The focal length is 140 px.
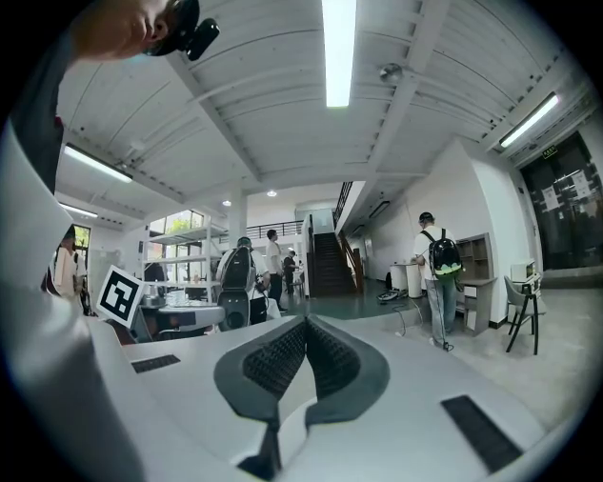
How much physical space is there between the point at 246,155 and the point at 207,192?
141.3cm

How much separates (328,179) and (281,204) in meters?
4.160

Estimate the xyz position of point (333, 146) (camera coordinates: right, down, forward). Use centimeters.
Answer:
(49.9, -148.9, 200.5)

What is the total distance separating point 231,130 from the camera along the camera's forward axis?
153.8 centimetres

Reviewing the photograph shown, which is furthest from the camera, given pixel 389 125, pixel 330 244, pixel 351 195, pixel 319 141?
pixel 330 244

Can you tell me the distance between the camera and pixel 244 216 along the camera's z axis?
2644 millimetres

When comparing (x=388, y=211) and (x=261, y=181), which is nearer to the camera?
(x=261, y=181)

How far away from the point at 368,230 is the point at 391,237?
65.69 inches

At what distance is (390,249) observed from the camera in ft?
13.868

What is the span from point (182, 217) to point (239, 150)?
7.757 metres

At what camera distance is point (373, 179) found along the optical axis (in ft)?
8.195

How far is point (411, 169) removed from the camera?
2.262 metres

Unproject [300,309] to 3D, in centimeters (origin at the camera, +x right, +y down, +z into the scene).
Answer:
(-2.5, 145.1, 290.4)

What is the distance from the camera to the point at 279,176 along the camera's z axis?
251.9 centimetres

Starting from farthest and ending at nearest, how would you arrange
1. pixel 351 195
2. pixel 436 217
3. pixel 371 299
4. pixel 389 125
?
pixel 351 195
pixel 371 299
pixel 436 217
pixel 389 125

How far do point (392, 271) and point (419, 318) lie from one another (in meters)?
1.584

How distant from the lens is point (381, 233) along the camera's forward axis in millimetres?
4761

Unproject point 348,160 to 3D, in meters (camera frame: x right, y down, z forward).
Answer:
(0.829, -1.448, 2.331)

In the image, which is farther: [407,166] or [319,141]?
[407,166]

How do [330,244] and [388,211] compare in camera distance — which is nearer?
[388,211]

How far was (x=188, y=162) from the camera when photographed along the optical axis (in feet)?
6.276

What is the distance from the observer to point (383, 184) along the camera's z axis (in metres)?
3.086

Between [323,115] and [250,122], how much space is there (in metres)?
0.923
